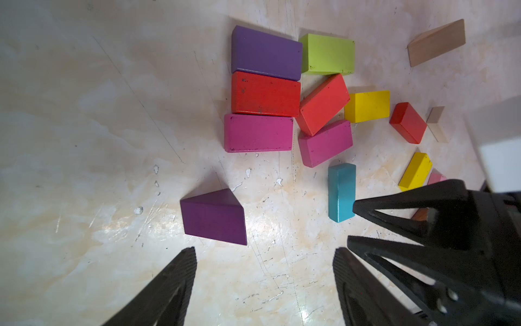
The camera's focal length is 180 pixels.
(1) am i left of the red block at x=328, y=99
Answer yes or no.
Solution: yes
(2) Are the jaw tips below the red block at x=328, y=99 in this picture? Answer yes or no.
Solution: Yes.
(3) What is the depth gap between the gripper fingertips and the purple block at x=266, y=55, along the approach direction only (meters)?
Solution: 0.105 meters more.
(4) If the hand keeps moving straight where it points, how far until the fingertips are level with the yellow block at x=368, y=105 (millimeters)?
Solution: 146 millimeters ahead.
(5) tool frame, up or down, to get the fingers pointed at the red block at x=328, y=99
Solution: You'd move up.
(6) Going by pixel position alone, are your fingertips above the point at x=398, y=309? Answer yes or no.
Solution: Yes.
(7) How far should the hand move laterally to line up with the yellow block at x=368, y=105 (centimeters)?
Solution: 12.0 centimeters to the right.
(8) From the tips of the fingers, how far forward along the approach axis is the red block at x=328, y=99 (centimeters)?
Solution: 12.3 centimeters or so.
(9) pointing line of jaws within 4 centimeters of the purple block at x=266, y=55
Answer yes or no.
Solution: no
